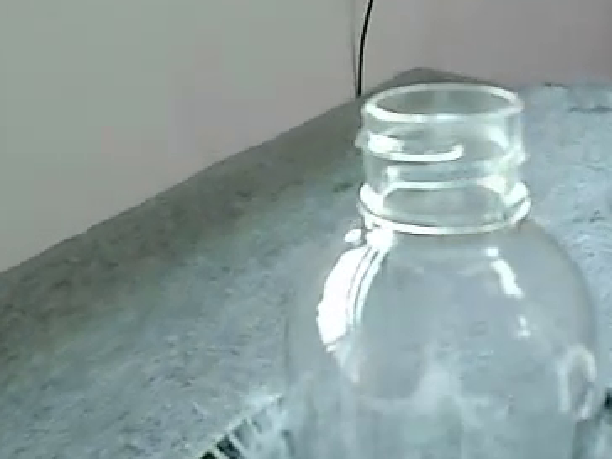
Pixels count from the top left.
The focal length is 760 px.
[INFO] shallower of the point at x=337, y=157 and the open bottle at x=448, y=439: the open bottle at x=448, y=439
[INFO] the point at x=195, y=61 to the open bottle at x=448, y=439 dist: 0.514 metres
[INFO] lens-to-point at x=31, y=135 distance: 0.503 metres
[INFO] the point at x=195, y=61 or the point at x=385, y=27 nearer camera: the point at x=195, y=61
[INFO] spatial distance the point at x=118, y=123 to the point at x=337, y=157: 0.161 metres
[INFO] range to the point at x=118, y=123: 0.546 metres
